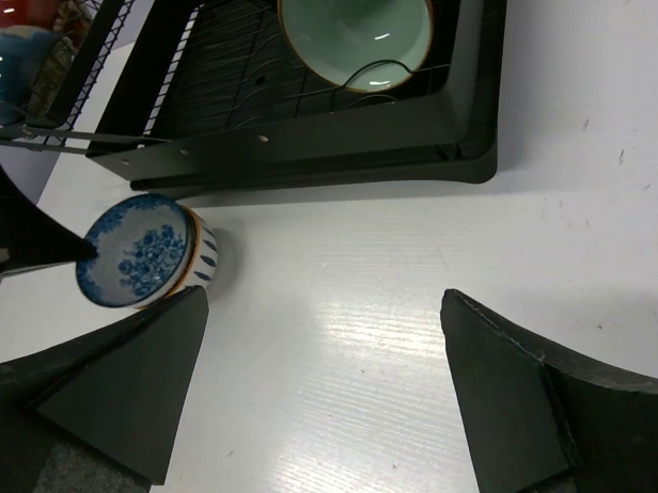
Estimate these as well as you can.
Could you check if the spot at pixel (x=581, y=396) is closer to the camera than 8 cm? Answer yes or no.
Yes

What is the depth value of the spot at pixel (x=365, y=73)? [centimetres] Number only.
35.7

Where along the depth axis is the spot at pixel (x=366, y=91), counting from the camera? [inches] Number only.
14.2

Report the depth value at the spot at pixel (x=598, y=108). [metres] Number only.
0.309

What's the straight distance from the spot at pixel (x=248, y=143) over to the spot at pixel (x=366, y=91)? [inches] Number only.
4.4

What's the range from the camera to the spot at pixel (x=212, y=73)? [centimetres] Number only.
54.2

